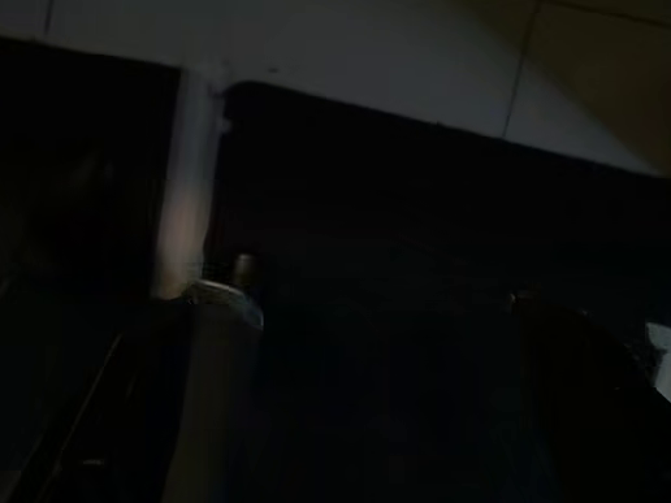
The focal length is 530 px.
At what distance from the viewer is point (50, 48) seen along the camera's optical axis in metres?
0.62

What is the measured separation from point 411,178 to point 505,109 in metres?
0.14

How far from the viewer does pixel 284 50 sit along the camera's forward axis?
0.64 metres

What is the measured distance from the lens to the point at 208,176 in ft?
2.13

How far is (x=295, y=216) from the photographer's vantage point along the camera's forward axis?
0.66 metres

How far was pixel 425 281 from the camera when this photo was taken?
67.6 cm

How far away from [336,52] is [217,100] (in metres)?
0.16

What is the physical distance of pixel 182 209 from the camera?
0.65 m

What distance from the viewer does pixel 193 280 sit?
26.13 inches

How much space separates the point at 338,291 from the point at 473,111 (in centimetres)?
28.1

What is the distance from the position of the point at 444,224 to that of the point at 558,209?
0.477 feet

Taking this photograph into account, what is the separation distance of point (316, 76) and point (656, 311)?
52.2 cm

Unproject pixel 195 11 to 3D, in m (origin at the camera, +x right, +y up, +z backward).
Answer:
(-0.172, 0.294, -0.630)

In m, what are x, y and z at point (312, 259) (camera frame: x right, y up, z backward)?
(-0.031, -0.009, -0.666)

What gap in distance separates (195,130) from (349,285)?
27.1 cm

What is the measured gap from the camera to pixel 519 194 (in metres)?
0.67

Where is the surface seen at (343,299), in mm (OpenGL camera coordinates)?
(8, -60, -674)

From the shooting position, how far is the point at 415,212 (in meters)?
0.67
